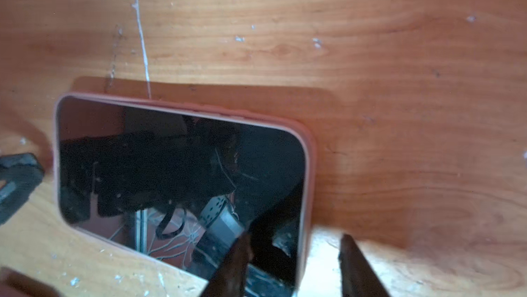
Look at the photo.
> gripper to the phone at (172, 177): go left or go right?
Left.
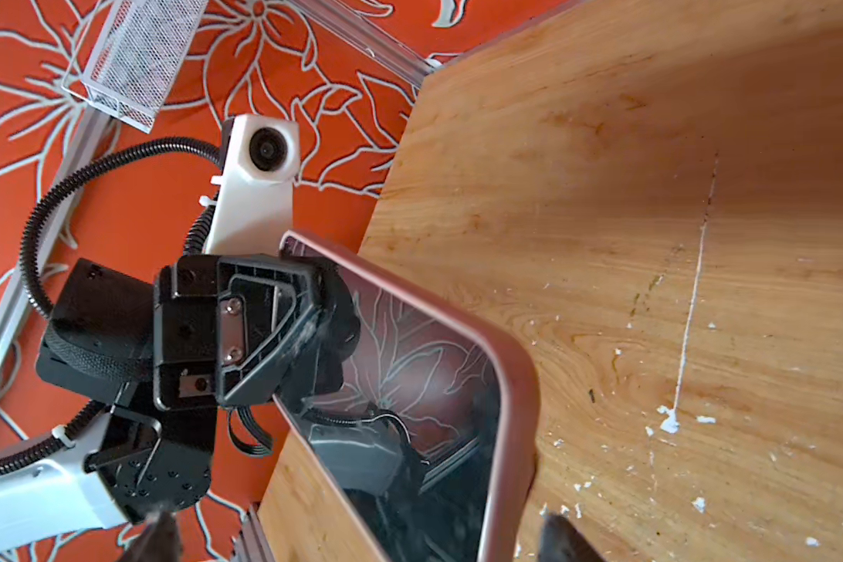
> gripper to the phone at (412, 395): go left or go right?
Right.
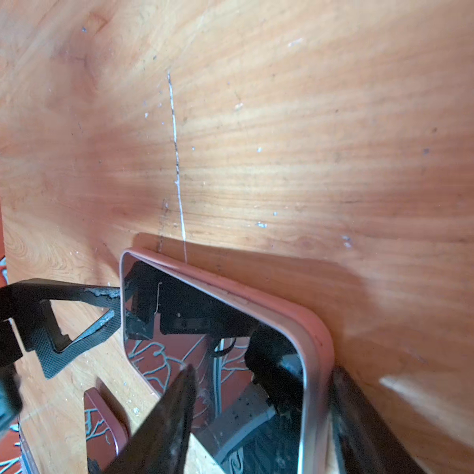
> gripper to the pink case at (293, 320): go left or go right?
Right.
